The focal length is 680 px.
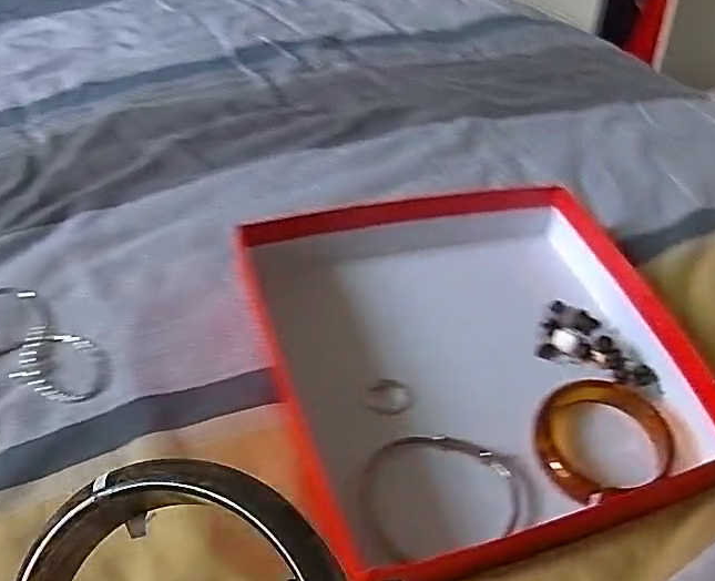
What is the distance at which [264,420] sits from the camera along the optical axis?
31.3cm

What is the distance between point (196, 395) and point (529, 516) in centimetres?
16.7

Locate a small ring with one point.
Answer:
(388,396)

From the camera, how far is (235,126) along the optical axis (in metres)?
0.54

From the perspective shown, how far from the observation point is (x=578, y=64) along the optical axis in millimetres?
723

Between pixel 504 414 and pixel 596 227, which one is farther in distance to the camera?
pixel 596 227

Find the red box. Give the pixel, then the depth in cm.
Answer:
[447, 562], 23.9 cm

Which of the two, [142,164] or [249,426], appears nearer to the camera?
[249,426]

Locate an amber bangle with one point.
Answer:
(608, 440)

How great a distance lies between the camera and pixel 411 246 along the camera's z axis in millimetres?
409

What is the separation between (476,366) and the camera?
35.2 centimetres

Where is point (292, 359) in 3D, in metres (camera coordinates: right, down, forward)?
(-0.033, 0.035, 0.344)

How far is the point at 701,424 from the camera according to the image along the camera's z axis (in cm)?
32.0

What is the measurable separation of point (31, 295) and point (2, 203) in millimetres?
122

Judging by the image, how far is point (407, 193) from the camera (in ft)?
1.52

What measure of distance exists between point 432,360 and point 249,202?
6.92 inches

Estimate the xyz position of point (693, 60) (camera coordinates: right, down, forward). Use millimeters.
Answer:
(849, -628, 1547)

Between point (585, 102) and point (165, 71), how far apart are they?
0.41m

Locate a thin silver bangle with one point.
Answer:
[441, 496]

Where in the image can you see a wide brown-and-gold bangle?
[87, 557]

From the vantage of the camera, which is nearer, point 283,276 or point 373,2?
point 283,276

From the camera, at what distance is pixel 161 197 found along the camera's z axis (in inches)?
17.89
